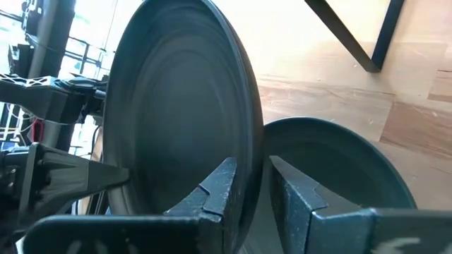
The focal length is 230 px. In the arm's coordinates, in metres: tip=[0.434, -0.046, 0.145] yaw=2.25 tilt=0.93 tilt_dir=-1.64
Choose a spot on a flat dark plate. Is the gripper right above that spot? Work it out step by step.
Flat dark plate: at (332, 169)
Spot straight below the gripper: (252, 166)
Gap right in the image ≈ -0.016 m (measured in the arm's xy plane; from this camera angle, the point appears right of the landing spot)
Gap up in the image ≈ 0.003 m
Image right, in the arm's axes = (cos(yaw), sin(yaw)) = (cos(2.25), sin(2.25)) = (-0.628, 0.778)
Image up, in the arm's axes = (-sin(yaw), cos(yaw)) = (-0.778, -0.628)
Move = gap right × image right + gap up × image up = -0.016 × (-0.628, 0.778) + 0.003 × (-0.778, -0.628) = (0.008, -0.014) m
Target = tip + move = (0.434, -0.046) + (0.008, -0.014) = (0.442, -0.060) m
Length of the move = √(0.008² + (-0.014)²) = 0.016 m
Lined up (within 0.02 m)? 0.016 < 0.02, so yes
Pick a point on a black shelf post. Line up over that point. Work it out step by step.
Black shelf post: at (385, 35)
Spot straight below the gripper: (252, 166)
Gap right in the image ≈ 0.041 m
Gap up in the image ≈ 0.125 m
Image right, in the arm's axes = (cos(yaw), sin(yaw)) = (cos(2.25), sin(2.25)) = (-0.628, 0.778)
Image up, in the arm's axes = (-sin(yaw), cos(yaw)) = (-0.778, -0.628)
Move = gap right × image right + gap up × image up = 0.041 × (-0.628, 0.778) + 0.125 × (-0.778, -0.628) = (-0.123, -0.047) m
Target = tip + move = (0.434, -0.046) + (-0.123, -0.047) = (0.311, -0.093) m
Length of the move = √((-0.123)² + (-0.047)²) = 0.132 m
Lined up to begin with (within 0.02 m)? 0.132 ≥ 0.02, so no
